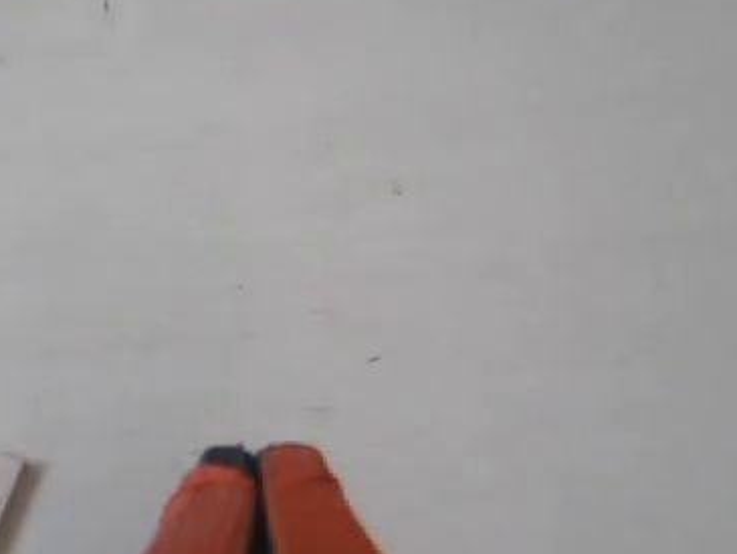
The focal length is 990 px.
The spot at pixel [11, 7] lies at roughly 485 millimetres from the camera.
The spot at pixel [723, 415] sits 366 millimetres from the camera.
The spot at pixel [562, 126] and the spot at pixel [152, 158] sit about 177 millimetres from each other.
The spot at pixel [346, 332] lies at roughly 387 millimetres from the camera.
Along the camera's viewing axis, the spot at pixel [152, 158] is 433 millimetres out.
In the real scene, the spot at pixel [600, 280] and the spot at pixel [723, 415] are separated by 65 millimetres, point to point.
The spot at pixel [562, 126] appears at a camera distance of 432 millimetres.
